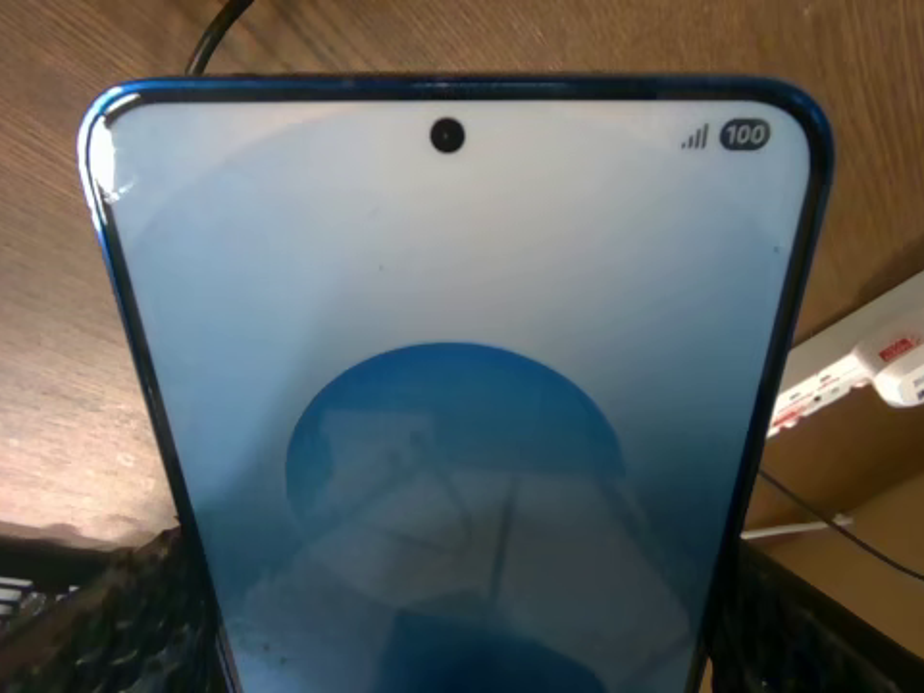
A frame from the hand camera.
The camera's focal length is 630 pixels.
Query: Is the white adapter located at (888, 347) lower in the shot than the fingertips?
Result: No.
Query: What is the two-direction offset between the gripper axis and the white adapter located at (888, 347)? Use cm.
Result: To line the gripper up with the white adapter located at (888, 347) in its own frame, it should move 25.7 cm to the right and 9.6 cm down.
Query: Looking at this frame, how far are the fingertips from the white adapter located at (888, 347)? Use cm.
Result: Right now, the white adapter located at (888, 347) is 38.8 cm from the gripper tips.
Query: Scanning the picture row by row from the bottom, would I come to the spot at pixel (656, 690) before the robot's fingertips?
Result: Yes.
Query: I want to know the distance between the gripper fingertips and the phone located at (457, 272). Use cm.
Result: The separation between the fingertips and the phone measures 5.0 cm.
